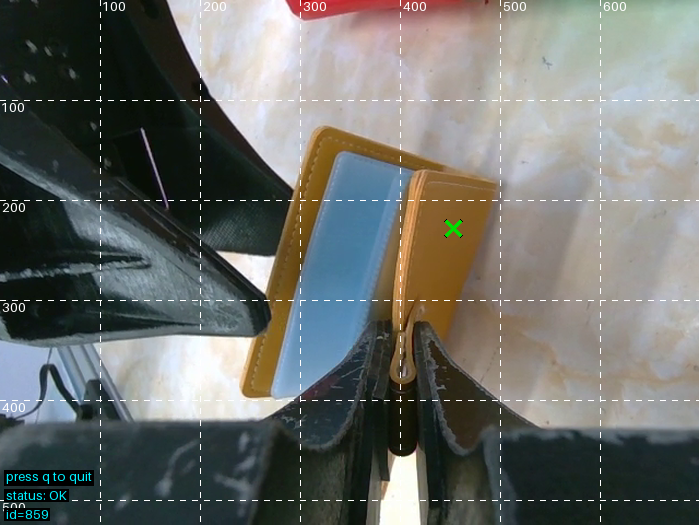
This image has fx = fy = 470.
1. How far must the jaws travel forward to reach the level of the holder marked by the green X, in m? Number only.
0.034
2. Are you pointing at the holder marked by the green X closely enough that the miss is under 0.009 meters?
No
